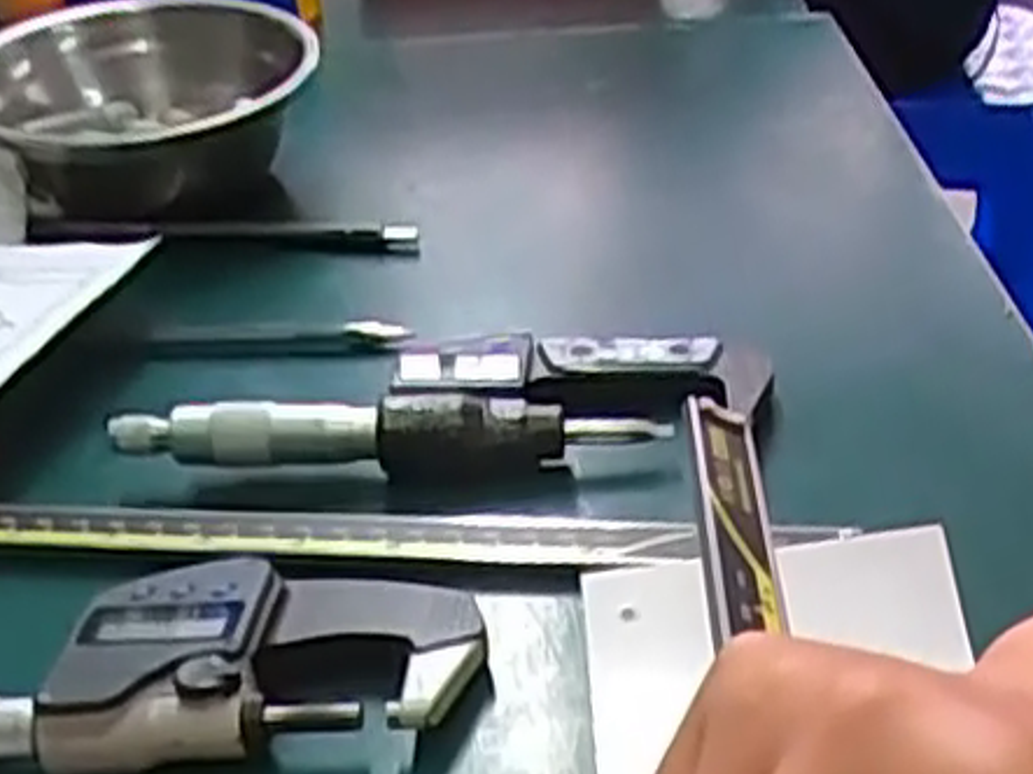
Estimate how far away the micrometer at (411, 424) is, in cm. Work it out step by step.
Edges: (136, 453), (763, 355)
Physical size ~ 18.6 cm
Size in pixels = sqrt((763 - 136)**2 + (453 - 355)**2) = 635 px
Focal length ~ 1440 px
Distance = focal length * physical size / size in pixels = 1440 * 18.6 / 635 = 42.2 cm
